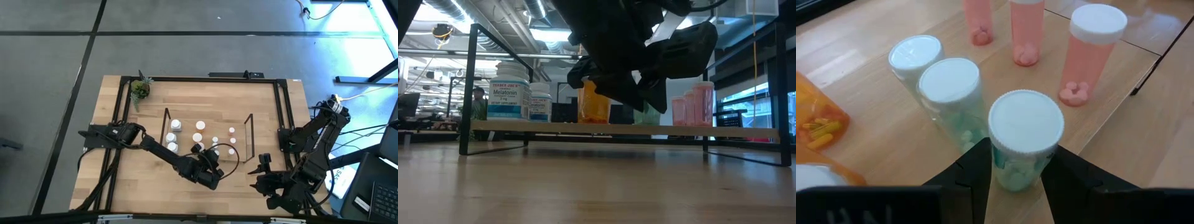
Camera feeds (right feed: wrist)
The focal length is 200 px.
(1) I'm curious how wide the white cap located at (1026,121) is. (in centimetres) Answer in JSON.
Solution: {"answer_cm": 2.6}
